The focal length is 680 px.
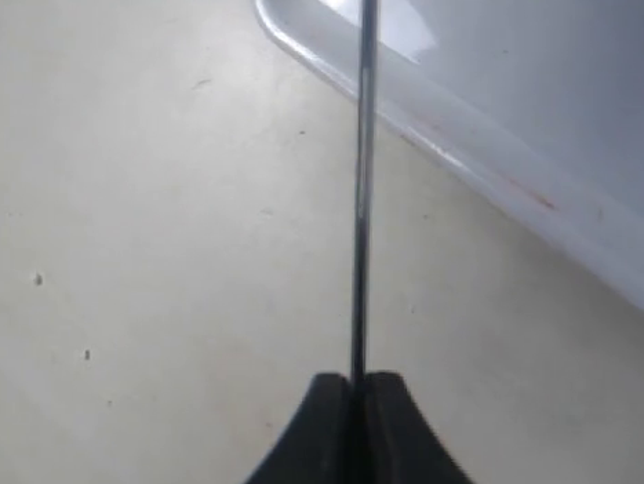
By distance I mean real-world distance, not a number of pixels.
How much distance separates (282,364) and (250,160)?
2.93 inches

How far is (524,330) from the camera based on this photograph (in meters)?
0.185

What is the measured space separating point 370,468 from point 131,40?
24.8 cm

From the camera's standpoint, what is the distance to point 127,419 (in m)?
0.276

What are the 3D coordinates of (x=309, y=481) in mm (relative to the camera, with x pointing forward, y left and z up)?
(81, 1, -29)

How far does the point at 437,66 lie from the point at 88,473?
0.213 m

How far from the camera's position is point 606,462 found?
17.0cm

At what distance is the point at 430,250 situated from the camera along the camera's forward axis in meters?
0.204

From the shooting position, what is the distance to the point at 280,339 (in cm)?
23.5

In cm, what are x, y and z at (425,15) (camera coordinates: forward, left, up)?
(21.1, -3.2, 7.0)

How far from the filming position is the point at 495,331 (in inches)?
7.48

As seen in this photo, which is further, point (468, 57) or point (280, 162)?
point (280, 162)

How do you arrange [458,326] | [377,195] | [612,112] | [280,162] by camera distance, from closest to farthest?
[612,112]
[458,326]
[377,195]
[280,162]

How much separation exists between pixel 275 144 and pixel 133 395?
11.6 centimetres

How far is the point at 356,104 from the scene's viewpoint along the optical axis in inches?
8.82

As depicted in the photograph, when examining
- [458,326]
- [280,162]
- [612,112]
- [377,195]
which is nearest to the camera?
[612,112]

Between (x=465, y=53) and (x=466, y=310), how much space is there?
7.7cm

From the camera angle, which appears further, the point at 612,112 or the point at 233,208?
the point at 233,208

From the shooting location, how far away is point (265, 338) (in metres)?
0.239

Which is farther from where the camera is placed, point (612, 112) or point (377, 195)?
point (377, 195)

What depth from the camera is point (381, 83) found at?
0.217 metres

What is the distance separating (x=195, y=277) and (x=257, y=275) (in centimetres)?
3.1

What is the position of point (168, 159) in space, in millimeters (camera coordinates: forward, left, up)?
(275, 61, 33)
